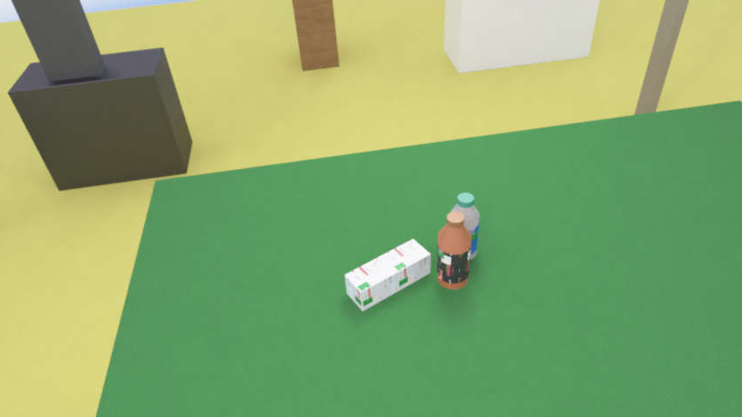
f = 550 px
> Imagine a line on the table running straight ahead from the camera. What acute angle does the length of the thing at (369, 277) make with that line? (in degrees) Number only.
58
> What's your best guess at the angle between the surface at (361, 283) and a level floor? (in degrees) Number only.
1
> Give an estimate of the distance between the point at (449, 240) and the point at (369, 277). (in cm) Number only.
16
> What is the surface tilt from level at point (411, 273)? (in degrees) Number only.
90
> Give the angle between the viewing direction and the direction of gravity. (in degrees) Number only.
51
